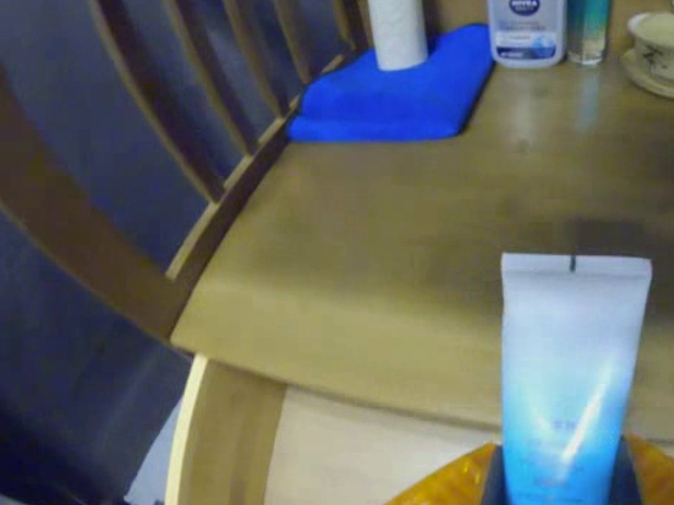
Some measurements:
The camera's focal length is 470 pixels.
Q: Tell me how far into the scene the white-and-blue tube seen at (x=569, y=403) sits, measured from the camera. Use a full sentence.
A: Measured from the camera, the white-and-blue tube seen at (x=569, y=403) is 0.097 m away.
Q: Is the blue cloth seen at (x=393, y=97) more in the foreground than the wooden countertop seen at (x=438, y=243)?
A: no
Q: Judging from the image, how far is the spot at (x=357, y=91) from the white-and-blue tube seen at (x=569, y=403)? Use a full sentence.
A: The real-world distance between the spot at (x=357, y=91) and the white-and-blue tube seen at (x=569, y=403) is approximately 0.306 m.
Q: the depth at the open drawer seen at (x=321, y=465)? Use a full sentence.
A: The photo places the open drawer seen at (x=321, y=465) at a depth of 0.319 m.
Q: I'm trying to tell which is farther from the camera, the spot at (x=198, y=328) or the spot at (x=390, y=68). Use a full sentence.
A: Between the spot at (x=198, y=328) and the spot at (x=390, y=68), the one lying at greater depth is the spot at (x=390, y=68).
Q: Measure the spot at (x=471, y=466) to the blue cloth seen at (x=393, y=97), straight line. Use a full sentence.
A: A string stretched from the spot at (x=471, y=466) to the blue cloth seen at (x=393, y=97) would measure 0.288 m.
